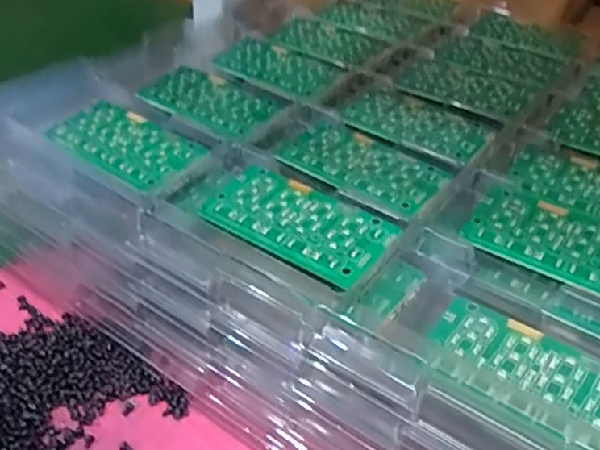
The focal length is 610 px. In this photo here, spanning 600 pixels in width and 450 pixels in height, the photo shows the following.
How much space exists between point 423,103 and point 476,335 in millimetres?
192

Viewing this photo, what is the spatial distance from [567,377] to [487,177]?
0.13m

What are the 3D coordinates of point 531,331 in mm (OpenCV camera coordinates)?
(101, 47, 267)

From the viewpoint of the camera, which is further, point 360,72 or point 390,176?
point 360,72

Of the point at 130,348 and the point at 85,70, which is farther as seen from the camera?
the point at 85,70

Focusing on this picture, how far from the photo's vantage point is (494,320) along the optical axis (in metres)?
0.27

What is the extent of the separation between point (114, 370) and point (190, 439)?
0.06 meters

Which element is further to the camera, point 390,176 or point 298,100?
point 298,100

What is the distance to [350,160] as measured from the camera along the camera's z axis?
350 mm

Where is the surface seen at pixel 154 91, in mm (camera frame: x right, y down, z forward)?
(-95, -87, 395)

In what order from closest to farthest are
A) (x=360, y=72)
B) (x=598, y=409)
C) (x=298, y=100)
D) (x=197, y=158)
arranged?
1. (x=598, y=409)
2. (x=197, y=158)
3. (x=298, y=100)
4. (x=360, y=72)

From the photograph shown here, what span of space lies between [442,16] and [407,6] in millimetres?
34

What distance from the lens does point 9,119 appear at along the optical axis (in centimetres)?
33.2

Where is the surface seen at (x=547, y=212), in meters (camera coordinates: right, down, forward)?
(0.128, -0.006, 0.316)

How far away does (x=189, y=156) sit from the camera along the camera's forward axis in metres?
0.33

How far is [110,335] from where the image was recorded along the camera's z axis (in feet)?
1.18

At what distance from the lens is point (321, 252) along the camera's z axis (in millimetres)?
284

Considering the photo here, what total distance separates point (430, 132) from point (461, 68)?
104 mm

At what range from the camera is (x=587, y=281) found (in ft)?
0.93

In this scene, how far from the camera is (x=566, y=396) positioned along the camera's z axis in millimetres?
243

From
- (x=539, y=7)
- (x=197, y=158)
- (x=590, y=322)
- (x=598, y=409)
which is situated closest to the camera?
(x=598, y=409)

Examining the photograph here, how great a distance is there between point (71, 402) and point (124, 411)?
0.092 ft

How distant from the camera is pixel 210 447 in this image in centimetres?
30.7
